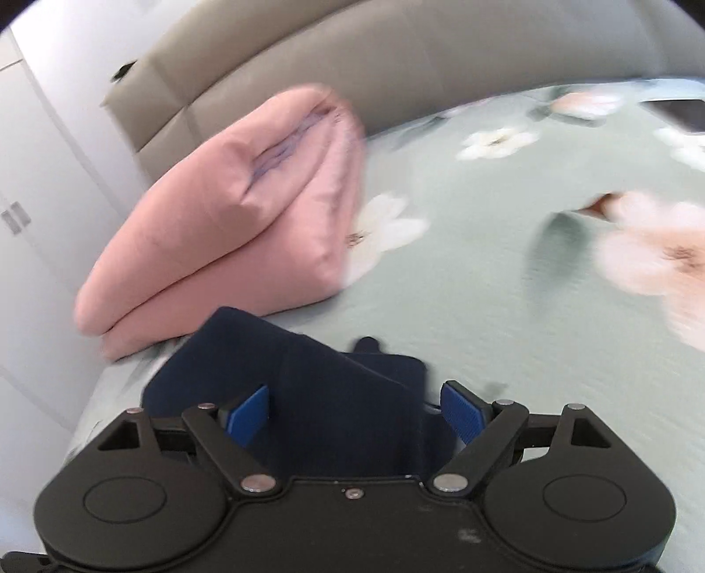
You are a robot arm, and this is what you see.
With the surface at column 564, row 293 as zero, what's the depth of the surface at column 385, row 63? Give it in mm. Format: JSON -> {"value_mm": 403}
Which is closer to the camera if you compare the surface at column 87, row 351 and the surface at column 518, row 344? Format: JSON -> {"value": "surface at column 518, row 344"}
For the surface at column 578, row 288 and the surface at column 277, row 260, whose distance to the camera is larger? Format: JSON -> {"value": "surface at column 277, row 260"}
